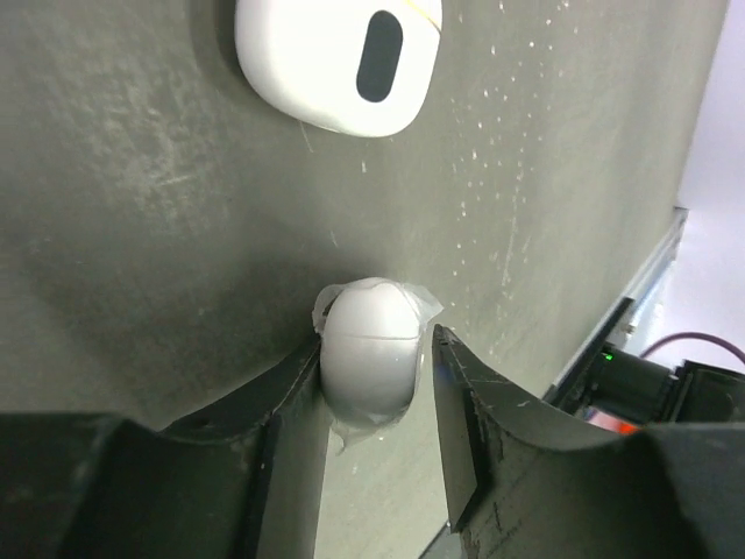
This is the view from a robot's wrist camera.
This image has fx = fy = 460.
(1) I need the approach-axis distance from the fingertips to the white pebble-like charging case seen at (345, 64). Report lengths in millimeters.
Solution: The forward distance from the fingertips along the gripper's axis to the white pebble-like charging case seen at (345, 64) is 15 mm.
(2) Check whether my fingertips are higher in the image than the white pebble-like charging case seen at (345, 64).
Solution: Nope.
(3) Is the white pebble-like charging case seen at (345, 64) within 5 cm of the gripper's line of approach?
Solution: nope
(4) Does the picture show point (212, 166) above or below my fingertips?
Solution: In the picture, point (212, 166) is above the fingertips.
